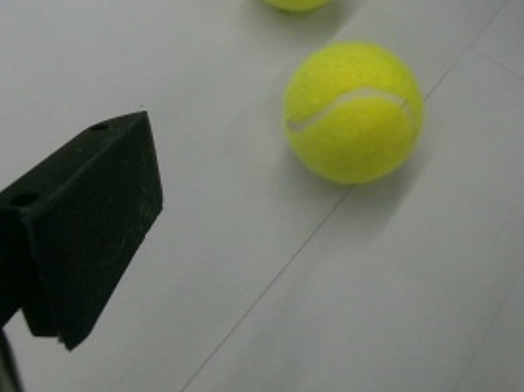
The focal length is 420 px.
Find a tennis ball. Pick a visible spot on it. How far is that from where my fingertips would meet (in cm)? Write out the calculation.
Where the fingertips would meet: pixel (341, 148), depth ≈ 10.8 cm
Tennis ball: pixel (352, 96), depth ≈ 17.0 cm
Forward = object depth − fingertip depth = 17.0 − 10.8 = 6.2 cm
Right of the fingertips ≈ 0.7 cm
Down from the fingertips ≈ -2.4 cm
Total distance = √(forward² + right² + down²) = √(6.2² + 0.7² + (-2.4)²) = 6.7 cm
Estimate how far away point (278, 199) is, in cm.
21.4
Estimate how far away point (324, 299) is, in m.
0.194
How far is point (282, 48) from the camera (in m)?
0.259
